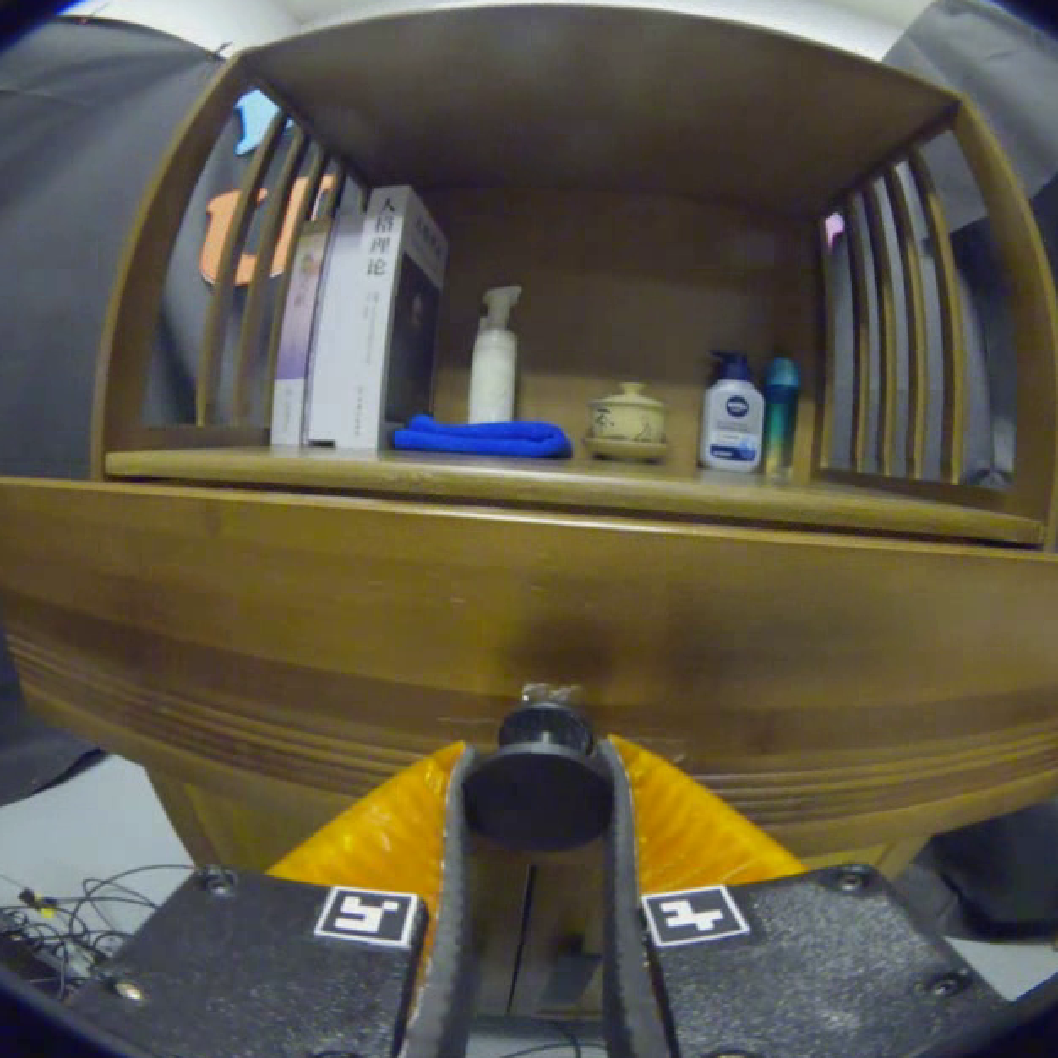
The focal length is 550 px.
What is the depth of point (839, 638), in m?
0.14
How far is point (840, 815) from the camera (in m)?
0.15
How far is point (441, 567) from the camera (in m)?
0.14
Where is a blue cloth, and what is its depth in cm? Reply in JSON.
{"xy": [519, 438], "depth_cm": 42.6}
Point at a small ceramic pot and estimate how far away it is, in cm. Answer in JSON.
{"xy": [624, 413], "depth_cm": 48.0}
